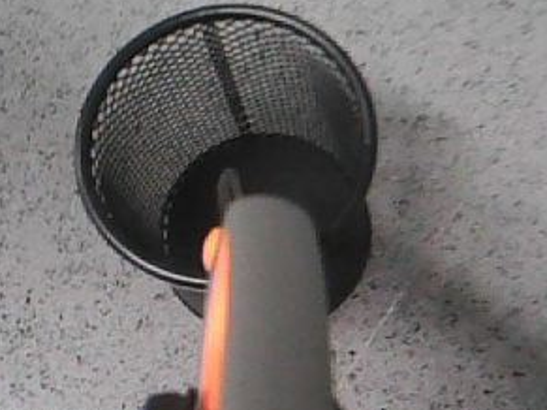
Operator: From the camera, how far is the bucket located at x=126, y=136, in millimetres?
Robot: About 299 millimetres
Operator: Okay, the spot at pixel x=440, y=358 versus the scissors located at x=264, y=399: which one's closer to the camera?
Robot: The scissors located at x=264, y=399
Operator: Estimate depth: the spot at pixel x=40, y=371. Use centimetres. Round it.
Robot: About 35 centimetres
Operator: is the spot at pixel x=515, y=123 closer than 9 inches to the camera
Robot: No
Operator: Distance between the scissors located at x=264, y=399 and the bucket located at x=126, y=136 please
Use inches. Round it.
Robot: About 9 inches
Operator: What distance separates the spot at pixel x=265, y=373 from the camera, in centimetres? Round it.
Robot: About 8 centimetres
